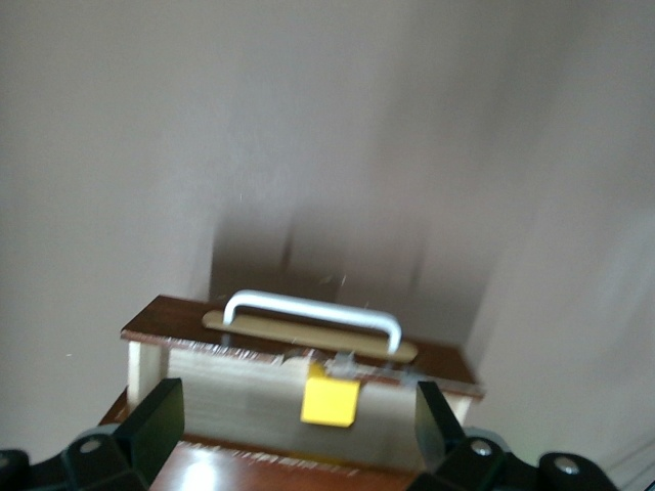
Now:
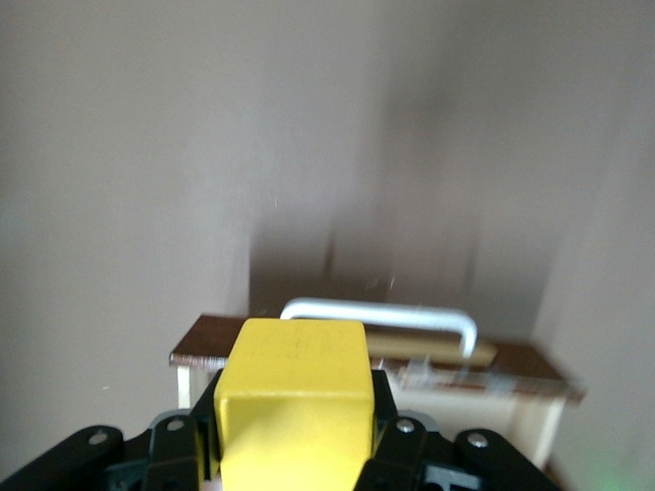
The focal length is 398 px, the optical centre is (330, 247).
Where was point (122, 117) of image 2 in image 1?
[101, 104]
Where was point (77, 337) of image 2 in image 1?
[45, 305]
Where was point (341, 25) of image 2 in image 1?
[311, 39]
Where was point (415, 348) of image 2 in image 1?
[344, 343]
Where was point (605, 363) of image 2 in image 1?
[532, 371]
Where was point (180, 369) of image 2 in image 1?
[132, 343]
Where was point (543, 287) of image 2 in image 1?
[481, 297]
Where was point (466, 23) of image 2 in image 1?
[426, 49]
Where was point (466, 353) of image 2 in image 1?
[390, 350]
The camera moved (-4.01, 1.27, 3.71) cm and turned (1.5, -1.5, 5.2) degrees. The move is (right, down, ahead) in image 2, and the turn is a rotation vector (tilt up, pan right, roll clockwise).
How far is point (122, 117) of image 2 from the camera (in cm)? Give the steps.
Same point in image 1: (101, 104)
Lens distortion: small
Without the rotation = (101, 104) rotated by (-1.5, 1.5, -5.2) degrees = (105, 138)
Shift in y = 138 - 117 = 21 px
Pixels from centre = 138 - 247 = -109 px
Depth = (focal length · move down - pixels from centre · move ahead) / shift = (398 · 1.27 - (-109) · 3.71) / 21 = (505.46 - (-404.39)) / 21 = 909.85 / 21 = 43.3 cm
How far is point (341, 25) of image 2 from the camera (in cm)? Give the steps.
Same point in image 1: (311, 39)
Lens distortion: small
Without the rotation = (311, 39) rotated by (-1.5, 1.5, -5.2) degrees = (304, 54)
Shift in x = 304 - 341 = -37 px
Pixels from centre = 304 - 330 = -26 px
Depth = (focal length · move right - pixels from centre · move ahead) / shift = (398 · (-4.01) - (-26) · 3.71) / (-37) = (-1595.98 - (-96.46)) / (-37) = -1499.52 / (-37) = 40.5 cm
